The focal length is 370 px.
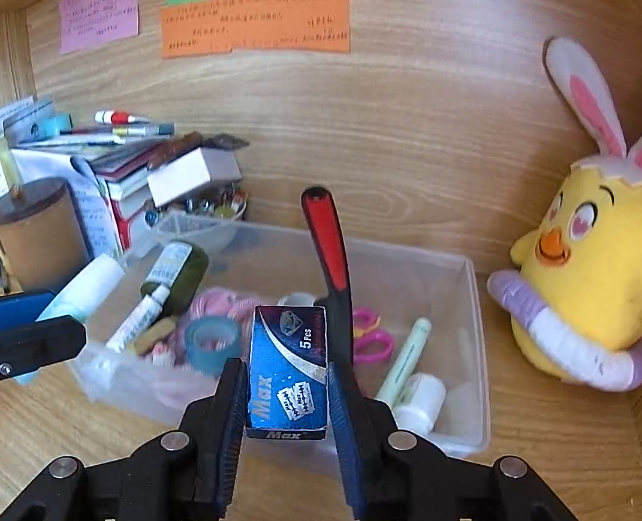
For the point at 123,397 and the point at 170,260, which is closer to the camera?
the point at 123,397

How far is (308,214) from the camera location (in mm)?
281

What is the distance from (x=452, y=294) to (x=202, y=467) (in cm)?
25.3

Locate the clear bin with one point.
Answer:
(471, 363)

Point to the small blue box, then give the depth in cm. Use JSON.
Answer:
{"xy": [288, 372], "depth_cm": 12.0}

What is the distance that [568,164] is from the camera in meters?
0.29

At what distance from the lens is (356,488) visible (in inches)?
2.73

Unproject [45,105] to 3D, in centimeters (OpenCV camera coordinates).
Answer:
(-38.1, -22.9, 38.3)

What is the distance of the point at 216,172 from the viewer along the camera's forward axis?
34.2 cm

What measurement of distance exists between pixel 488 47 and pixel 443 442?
307 mm

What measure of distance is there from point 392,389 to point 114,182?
1.022 ft

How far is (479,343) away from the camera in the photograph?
19.7 cm

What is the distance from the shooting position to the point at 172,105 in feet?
1.23

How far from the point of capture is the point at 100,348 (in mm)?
178

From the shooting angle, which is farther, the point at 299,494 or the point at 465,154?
the point at 465,154

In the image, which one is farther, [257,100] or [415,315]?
[257,100]

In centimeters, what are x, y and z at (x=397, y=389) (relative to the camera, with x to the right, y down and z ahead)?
(5.2, 8.6, 23.5)

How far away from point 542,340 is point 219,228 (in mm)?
264

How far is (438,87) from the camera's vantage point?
298 mm
